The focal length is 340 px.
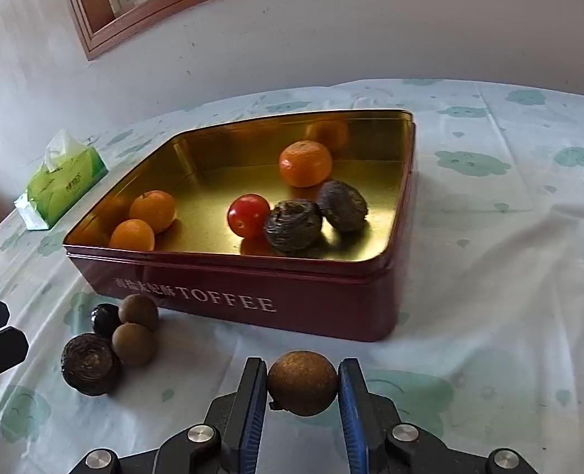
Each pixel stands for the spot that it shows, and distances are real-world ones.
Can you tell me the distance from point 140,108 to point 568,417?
1025 mm

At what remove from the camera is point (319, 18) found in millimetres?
552

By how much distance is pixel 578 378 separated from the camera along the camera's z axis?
10.5cm

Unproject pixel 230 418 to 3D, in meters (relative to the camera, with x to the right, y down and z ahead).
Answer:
(-0.017, 0.048, 0.080)

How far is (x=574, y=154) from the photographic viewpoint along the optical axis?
9.52 inches

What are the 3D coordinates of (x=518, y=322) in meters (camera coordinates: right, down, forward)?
(0.112, 0.039, 0.138)

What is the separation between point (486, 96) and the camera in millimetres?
381

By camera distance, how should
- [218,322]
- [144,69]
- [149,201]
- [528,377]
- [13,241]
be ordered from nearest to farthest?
[528,377]
[218,322]
[149,201]
[13,241]
[144,69]

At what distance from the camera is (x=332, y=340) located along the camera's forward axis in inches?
6.29

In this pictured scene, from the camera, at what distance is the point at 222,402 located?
3.52 inches

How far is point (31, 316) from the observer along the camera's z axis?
0.794 ft

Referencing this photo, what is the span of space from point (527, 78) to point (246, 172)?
1.757 feet

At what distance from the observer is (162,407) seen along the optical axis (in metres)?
0.15

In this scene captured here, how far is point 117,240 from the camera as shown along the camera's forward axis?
0.772ft

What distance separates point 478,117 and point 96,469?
1.383ft

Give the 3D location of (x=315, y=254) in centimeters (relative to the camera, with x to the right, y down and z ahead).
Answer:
(1.4, 1.1, 21.2)

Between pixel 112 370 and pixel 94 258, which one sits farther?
pixel 94 258

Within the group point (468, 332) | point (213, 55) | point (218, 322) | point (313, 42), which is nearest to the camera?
point (468, 332)

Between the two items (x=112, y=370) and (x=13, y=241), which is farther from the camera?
(x=13, y=241)

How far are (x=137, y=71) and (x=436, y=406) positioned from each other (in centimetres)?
94.6

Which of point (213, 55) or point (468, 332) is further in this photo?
point (213, 55)

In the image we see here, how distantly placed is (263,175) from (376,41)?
42.6cm

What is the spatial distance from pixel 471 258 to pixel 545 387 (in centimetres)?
8.8
